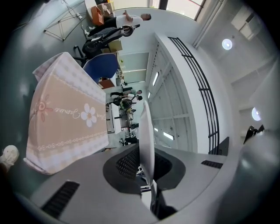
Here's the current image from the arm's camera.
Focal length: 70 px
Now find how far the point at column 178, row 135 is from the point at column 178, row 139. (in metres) 0.21m
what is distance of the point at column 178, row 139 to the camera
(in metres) 2.50m
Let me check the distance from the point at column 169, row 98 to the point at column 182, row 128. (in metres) 1.41m
